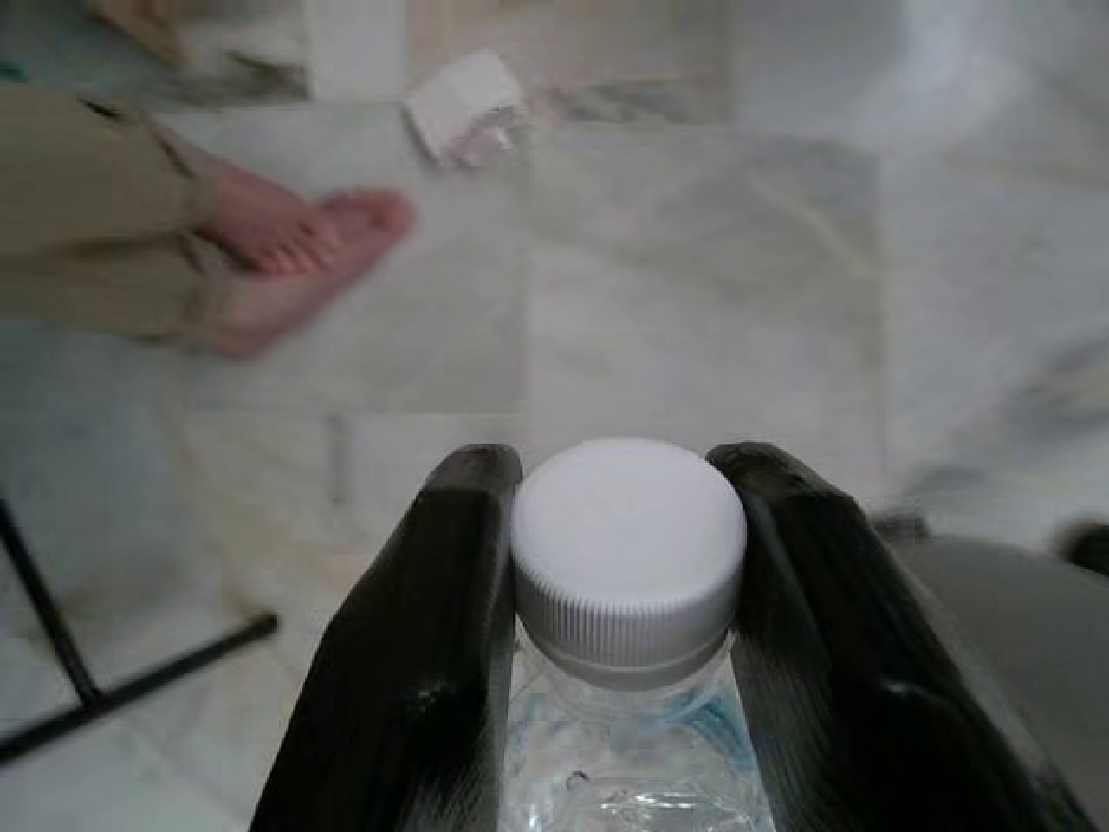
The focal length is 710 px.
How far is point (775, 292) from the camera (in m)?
0.663
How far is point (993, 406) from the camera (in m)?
0.628
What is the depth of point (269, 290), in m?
0.701
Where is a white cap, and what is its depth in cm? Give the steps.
Location: (626, 536)
Endpoints: (629, 439), (629, 690)
Apparent size = 690 - 439 = 251 px
Actual size ≈ 3.0 cm
Depth = focal length × actual size / apparent size = 710 × 3.0 / 251 = 8.5 cm
